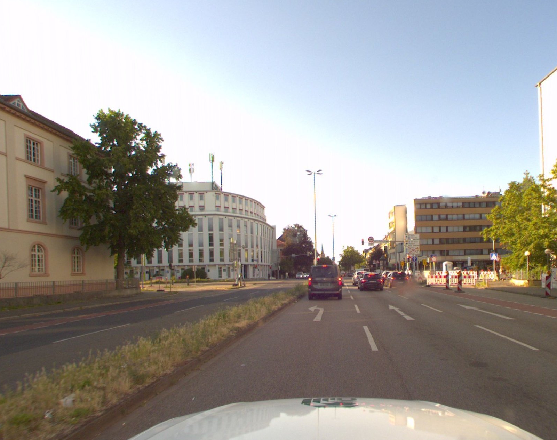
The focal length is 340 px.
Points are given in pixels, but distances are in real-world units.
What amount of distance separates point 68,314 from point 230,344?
1317 centimetres

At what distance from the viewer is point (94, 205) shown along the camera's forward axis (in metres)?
28.1

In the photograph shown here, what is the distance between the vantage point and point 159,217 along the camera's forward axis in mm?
28821

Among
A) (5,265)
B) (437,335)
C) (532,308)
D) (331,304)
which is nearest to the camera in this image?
(437,335)

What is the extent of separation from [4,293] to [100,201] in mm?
8350

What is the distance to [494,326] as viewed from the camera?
7.79 m

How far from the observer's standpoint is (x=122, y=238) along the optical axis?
31111 millimetres

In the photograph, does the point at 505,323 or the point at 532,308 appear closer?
the point at 505,323

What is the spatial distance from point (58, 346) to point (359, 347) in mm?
6741

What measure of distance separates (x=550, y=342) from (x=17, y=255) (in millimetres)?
29859

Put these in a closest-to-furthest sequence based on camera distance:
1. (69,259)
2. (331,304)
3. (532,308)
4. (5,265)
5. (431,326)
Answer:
1. (431,326)
2. (532,308)
3. (331,304)
4. (5,265)
5. (69,259)

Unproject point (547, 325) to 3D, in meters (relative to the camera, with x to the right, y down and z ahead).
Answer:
(7.18, 2.71, 7.77)

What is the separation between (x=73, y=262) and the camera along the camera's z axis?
2999 centimetres

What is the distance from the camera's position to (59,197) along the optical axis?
29.5 metres

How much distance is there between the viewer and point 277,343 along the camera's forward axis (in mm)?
6991

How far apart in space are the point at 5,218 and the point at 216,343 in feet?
81.4

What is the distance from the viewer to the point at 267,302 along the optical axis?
44.6 feet

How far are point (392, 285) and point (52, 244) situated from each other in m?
27.1

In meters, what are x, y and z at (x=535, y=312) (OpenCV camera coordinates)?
(8.92, 3.09, 10.24)

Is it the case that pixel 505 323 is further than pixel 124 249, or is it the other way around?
pixel 124 249

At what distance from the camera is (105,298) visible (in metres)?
26.5

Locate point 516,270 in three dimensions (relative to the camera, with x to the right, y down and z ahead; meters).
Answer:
(20.64, 4.16, 26.29)
